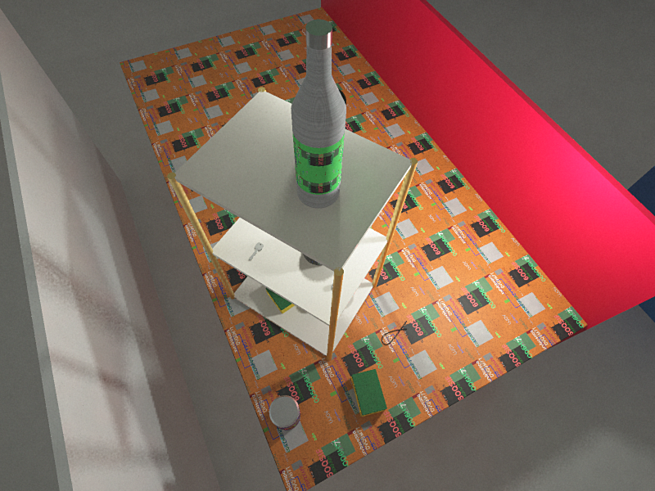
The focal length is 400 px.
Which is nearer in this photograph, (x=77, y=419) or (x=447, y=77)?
(x=77, y=419)

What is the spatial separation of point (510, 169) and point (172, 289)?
1.605 m

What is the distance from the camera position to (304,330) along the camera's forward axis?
3.857 ft

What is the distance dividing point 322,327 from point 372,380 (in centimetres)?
20.7

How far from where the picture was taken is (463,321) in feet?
3.975

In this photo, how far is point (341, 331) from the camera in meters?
1.176

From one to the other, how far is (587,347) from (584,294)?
918 mm

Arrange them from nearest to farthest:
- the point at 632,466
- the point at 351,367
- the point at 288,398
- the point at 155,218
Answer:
the point at 288,398
the point at 351,367
the point at 632,466
the point at 155,218

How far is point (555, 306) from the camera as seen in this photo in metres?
1.242

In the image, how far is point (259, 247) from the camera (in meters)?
0.973

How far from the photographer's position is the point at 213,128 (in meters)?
1.570

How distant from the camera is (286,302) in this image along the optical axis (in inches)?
46.36

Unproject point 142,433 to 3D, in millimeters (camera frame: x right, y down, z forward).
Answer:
(-492, 498, 1051)

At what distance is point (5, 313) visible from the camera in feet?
6.245

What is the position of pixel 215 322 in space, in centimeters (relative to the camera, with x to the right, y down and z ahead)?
(-53.7, 36.8, 190.6)

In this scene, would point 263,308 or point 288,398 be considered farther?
point 263,308

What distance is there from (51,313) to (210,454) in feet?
3.507

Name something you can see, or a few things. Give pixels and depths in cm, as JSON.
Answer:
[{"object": "can", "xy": [285, 412], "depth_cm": 97.4}, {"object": "bottle", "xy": [318, 123], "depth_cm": 51.8}, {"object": "sponge", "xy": [368, 393], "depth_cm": 106.6}]
